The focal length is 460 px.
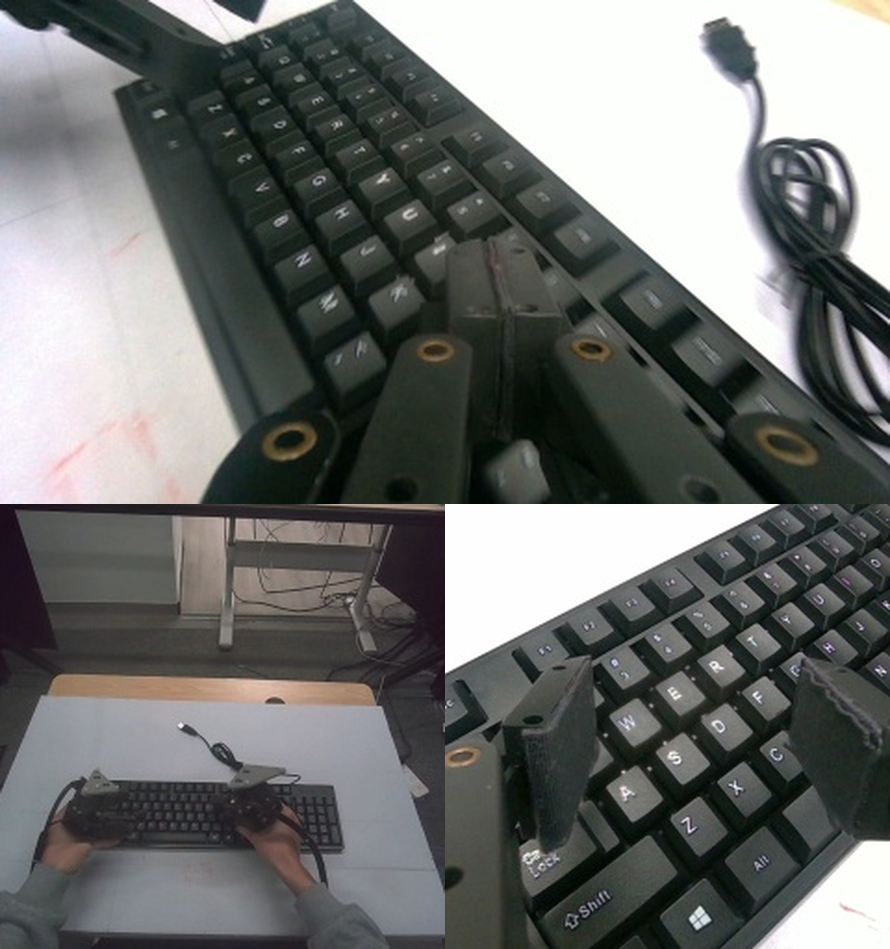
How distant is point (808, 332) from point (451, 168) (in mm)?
128

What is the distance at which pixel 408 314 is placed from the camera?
0.436 ft

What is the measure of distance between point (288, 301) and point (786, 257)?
0.173m

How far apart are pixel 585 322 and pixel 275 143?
132 mm

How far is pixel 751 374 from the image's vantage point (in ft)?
0.384

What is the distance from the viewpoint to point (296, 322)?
137mm

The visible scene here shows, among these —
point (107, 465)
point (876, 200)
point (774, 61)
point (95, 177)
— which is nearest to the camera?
point (107, 465)

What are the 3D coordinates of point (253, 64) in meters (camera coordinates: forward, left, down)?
(0.213, 0.090, -0.088)

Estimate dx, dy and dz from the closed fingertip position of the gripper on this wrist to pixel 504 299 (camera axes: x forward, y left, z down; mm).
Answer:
(-31, -2, 2)

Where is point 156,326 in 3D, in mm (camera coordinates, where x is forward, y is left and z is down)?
(156, 99, 26)

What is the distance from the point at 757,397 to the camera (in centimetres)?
11.4

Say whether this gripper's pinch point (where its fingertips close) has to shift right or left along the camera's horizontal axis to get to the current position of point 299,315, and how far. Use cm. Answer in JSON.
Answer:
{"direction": "left", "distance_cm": 5.2}

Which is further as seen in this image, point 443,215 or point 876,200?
point 876,200

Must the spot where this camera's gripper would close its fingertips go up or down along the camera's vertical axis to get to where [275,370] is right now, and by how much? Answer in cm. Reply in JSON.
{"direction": "down", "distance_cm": 2.7}

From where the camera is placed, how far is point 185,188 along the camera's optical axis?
0.555ft

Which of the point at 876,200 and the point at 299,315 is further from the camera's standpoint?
the point at 876,200

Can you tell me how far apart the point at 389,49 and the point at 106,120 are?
143 millimetres

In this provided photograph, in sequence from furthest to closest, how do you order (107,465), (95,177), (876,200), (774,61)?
1. (774,61)
2. (95,177)
3. (876,200)
4. (107,465)

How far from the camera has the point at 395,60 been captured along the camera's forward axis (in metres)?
0.204

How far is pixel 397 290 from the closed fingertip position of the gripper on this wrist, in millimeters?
34

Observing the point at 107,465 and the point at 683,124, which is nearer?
the point at 107,465

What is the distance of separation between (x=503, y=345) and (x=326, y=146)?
12.5cm

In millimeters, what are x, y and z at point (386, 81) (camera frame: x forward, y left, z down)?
(199, 25, -74)

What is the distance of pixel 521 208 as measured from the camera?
152mm

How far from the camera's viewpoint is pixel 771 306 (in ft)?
0.504

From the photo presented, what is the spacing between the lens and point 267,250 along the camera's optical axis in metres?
0.149

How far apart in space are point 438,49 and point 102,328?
196mm
